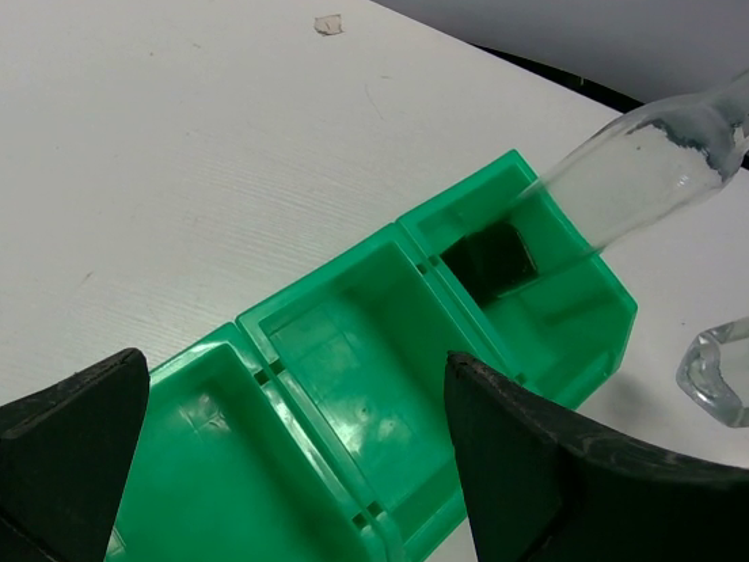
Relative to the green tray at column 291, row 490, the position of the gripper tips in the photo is higher.
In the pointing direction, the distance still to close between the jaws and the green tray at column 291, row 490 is 3 cm.
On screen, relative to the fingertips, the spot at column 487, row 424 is lower.
